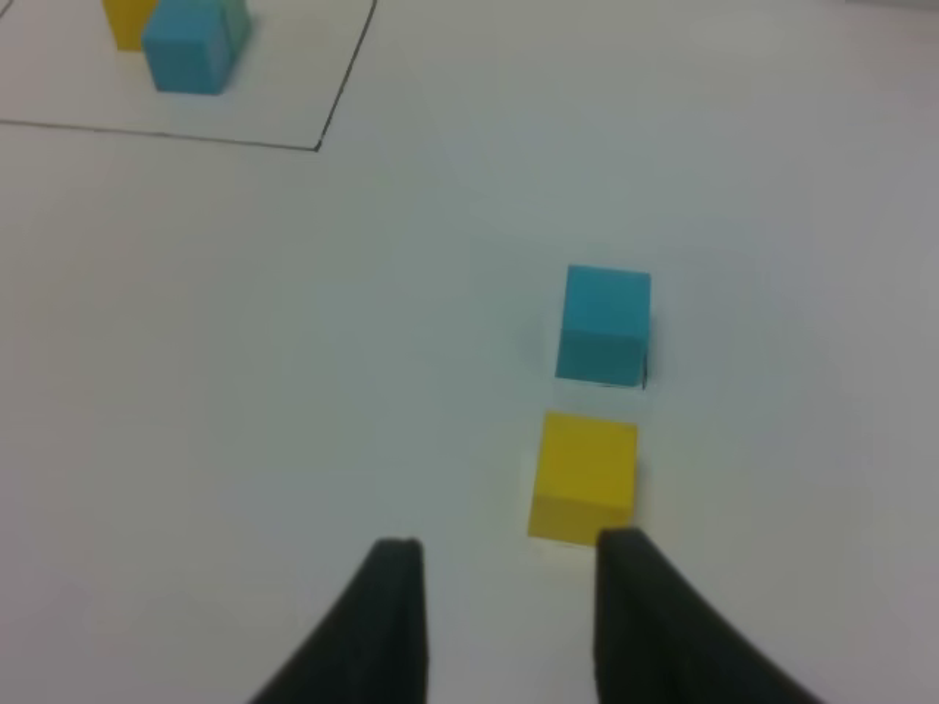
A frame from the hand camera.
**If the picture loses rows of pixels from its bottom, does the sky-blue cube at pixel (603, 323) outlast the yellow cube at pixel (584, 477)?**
yes

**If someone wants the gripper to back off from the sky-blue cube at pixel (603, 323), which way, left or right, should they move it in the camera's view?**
left

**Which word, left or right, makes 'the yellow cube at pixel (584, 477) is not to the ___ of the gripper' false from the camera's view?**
right

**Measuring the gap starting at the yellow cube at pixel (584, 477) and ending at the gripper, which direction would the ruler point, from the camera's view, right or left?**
left

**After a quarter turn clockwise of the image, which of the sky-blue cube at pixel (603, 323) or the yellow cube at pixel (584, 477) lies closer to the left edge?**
the yellow cube

